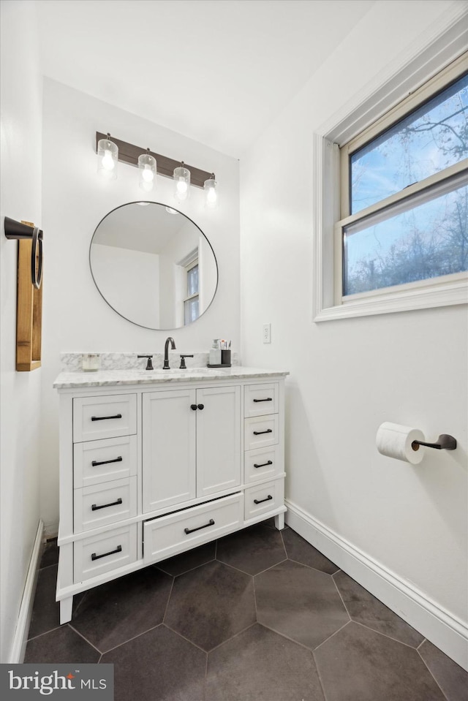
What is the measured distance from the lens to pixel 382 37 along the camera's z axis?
1.24 m

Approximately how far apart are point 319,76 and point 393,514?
2.13m

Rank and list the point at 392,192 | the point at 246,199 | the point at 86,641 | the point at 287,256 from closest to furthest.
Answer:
1. the point at 86,641
2. the point at 392,192
3. the point at 287,256
4. the point at 246,199

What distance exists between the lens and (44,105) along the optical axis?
1.60 meters

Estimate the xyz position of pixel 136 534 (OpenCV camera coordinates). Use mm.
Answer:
(-405, 764, 1223)

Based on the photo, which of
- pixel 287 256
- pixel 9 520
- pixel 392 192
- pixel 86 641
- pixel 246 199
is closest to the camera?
pixel 9 520

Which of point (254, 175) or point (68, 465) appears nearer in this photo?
point (68, 465)

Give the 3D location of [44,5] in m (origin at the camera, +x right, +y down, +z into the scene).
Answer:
(-0.82, -1.49, 1.27)

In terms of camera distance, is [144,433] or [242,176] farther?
[242,176]

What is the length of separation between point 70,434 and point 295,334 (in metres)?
1.22

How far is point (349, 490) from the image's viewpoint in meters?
1.38

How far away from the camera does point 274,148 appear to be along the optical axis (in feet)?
6.20

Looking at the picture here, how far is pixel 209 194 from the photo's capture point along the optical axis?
204 cm

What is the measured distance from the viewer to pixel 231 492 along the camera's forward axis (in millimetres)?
1460

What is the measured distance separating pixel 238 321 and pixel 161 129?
1.37m

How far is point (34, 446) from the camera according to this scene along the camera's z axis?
136 cm

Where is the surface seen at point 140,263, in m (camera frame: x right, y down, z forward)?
(-0.58, -0.54, 1.85)

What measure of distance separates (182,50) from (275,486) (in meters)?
2.28

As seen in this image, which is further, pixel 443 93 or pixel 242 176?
pixel 242 176

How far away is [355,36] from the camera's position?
135 cm

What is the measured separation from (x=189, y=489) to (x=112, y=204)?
1.66 m

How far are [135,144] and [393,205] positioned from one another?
1567mm

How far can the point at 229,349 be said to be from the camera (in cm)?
199
